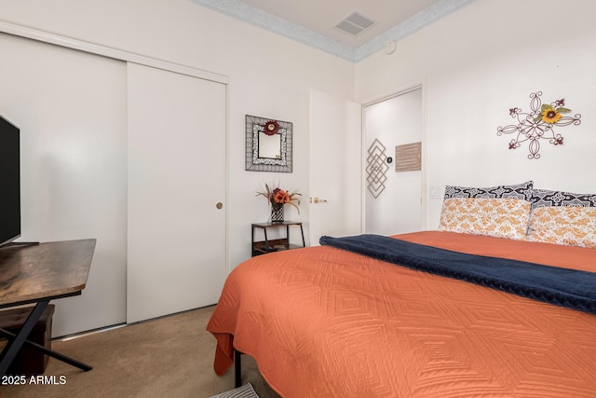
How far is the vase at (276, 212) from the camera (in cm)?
296.7
